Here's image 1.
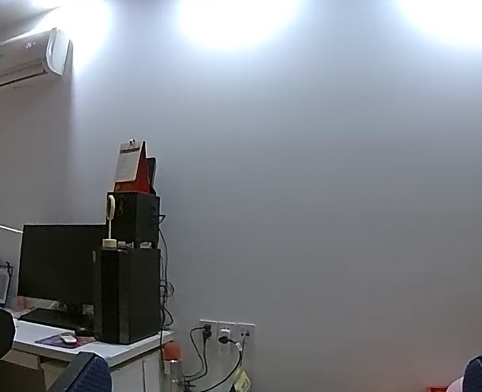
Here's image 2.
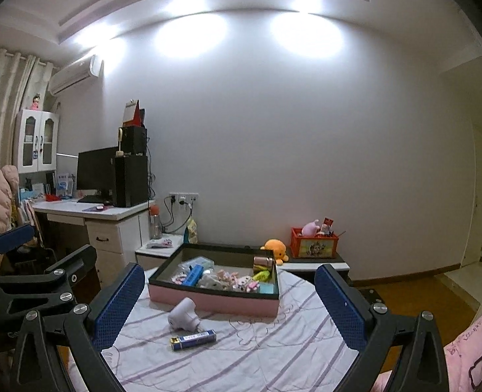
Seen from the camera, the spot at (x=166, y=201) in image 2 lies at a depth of 1.6 m.
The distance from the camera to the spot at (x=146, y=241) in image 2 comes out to 1.4 m.
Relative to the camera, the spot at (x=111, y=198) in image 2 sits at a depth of 1.4 m.
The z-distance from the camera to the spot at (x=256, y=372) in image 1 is 1.6 m.
